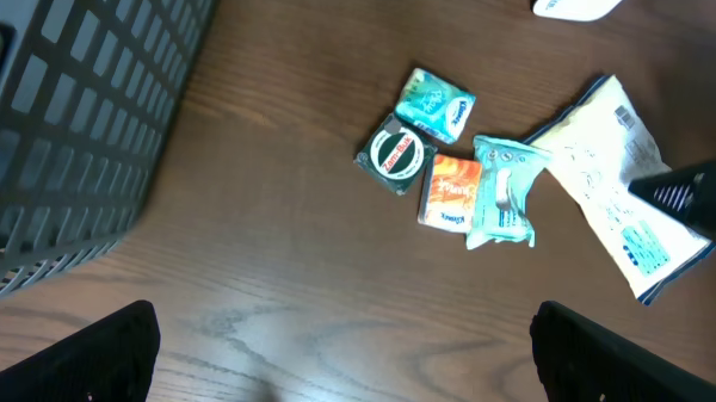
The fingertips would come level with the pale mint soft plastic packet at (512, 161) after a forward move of 11.9 inches.
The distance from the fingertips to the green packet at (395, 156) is 12.6 inches.
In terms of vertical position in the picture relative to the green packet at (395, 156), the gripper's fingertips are further down.
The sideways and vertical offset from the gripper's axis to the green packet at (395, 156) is 2.2 inches to the right and 3.0 inches down.
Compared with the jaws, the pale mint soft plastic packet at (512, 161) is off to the right.
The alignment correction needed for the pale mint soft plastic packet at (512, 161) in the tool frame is 7.0 inches to the right and 3.2 inches down.
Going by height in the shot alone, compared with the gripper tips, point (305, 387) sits lower.
